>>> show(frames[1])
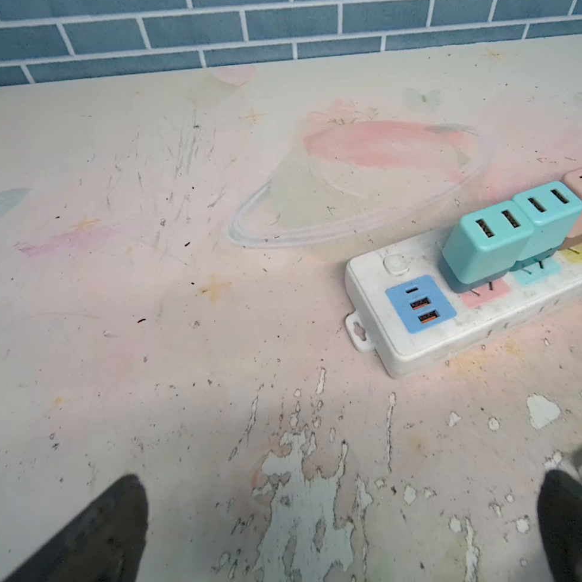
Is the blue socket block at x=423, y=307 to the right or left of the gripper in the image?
right
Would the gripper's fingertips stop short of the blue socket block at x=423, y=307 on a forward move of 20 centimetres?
no
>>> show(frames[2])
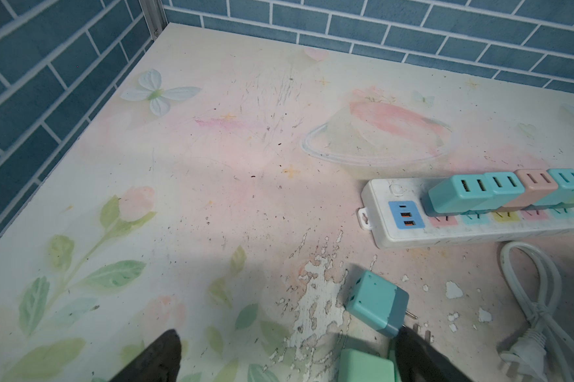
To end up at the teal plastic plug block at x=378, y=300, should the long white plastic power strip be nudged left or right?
left
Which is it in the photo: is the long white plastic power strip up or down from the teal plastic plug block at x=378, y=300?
up
